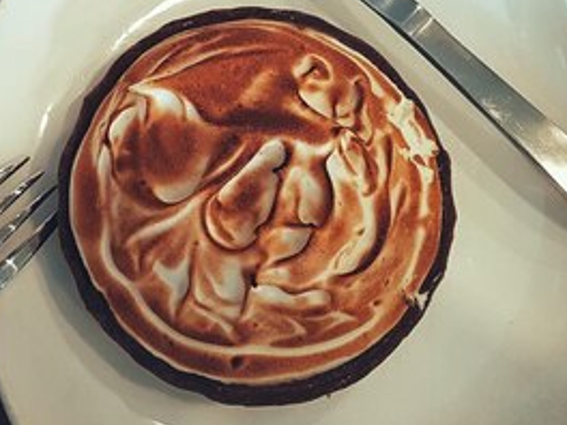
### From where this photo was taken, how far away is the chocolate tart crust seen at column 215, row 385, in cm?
39.8

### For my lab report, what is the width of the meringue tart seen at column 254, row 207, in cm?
11.4

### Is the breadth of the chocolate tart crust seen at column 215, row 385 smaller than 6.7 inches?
yes

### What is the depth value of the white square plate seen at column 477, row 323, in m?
0.422

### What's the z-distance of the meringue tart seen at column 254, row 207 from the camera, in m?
0.391

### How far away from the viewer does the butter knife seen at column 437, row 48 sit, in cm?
43.0

